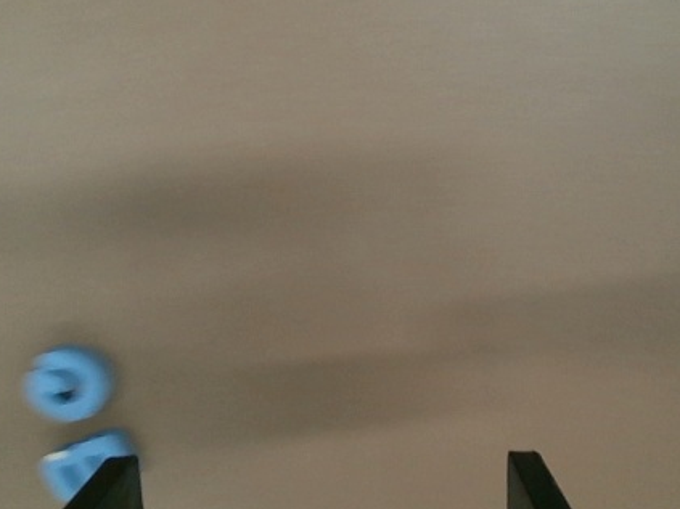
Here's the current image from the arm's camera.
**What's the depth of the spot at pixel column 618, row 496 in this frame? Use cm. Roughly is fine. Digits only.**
27

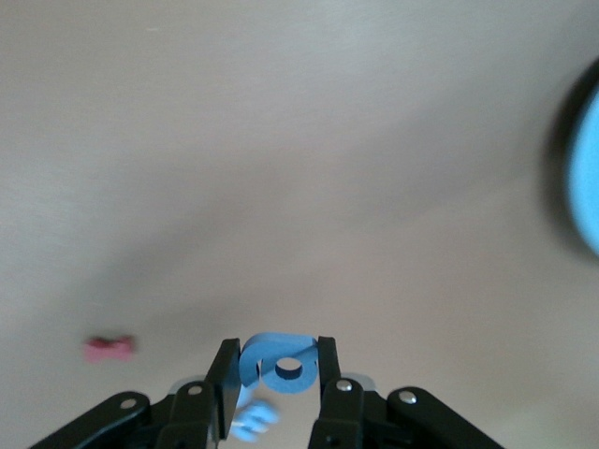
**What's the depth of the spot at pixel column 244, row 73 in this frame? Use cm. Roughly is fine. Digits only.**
24

